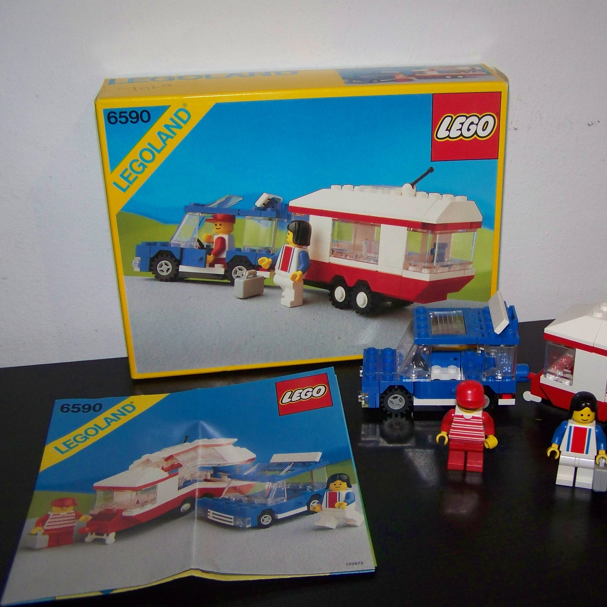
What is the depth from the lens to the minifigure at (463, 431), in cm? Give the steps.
Opposite edges: (479, 382), (448, 469)
Real size across the view ~ 3.9 cm
Size in the image = sqrt((479 - 448)**2 + (469 - 382)**2) = 92 px
Focal length ~ 890 px
Depth = focal length * real size / size in the image = 890 * 3.9 / 92 = 37.7 cm
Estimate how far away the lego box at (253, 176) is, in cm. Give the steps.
Opposite edges: (109, 215), (502, 215)
Real size across the view ~ 20.5 cm
Size in the image = 502 - 109 = 393 px
Depth = focal length * real size / size in the image = 890 * 20.5 / 393 = 46.4 cm
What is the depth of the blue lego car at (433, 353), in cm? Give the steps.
Opposite edges: (361, 382), (529, 368)
Real size across the view ~ 8.1 cm
Size in the image = sqrt((529 - 361)**2 + (382 - 368)**2) = 169 px
Depth = focal length * real size / size in the image = 890 * 8.1 / 169 = 42.7 cm
